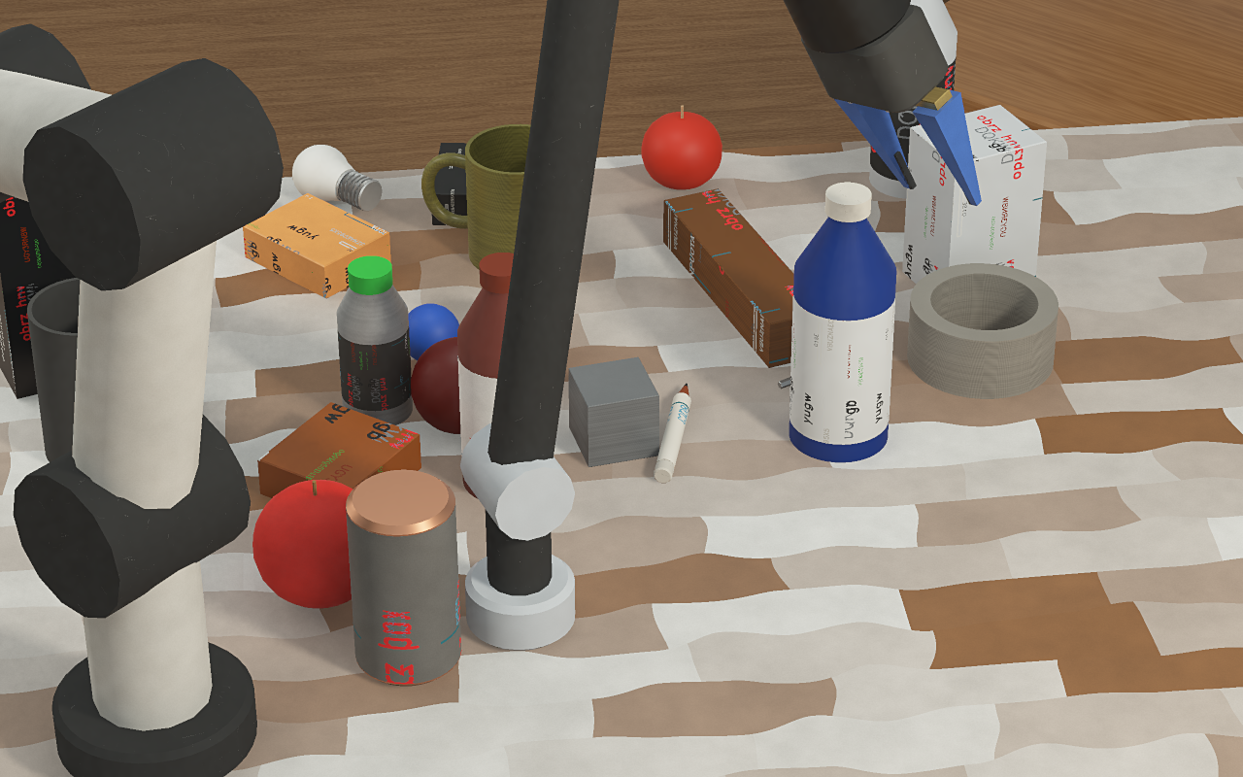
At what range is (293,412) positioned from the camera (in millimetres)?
2165

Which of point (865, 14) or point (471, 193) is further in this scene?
point (471, 193)

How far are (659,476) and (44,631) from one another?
0.421 metres

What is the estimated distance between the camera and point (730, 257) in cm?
226.4

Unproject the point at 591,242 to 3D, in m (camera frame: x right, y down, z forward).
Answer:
(-0.022, -0.111, 2.357)

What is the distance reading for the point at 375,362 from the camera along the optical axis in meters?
2.118

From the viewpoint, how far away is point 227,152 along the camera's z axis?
1597 mm

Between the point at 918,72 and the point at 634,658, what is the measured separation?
1.323 feet

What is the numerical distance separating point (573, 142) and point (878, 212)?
661mm

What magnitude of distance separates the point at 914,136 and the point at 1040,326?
0.594ft

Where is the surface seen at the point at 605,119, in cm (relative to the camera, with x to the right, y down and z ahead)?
(-2.0, -34.2, 396.3)

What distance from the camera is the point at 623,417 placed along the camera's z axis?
209.3 centimetres

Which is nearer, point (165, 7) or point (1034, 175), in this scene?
point (1034, 175)

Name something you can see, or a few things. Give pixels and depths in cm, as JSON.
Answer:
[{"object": "block", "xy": [614, 412], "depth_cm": 208.9}, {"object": "marker", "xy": [672, 436], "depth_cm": 211.6}]

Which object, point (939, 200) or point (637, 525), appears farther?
point (939, 200)

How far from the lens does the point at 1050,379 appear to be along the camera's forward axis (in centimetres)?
219.7

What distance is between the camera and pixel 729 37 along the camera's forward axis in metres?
4.154

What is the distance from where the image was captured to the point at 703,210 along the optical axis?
91.38 inches
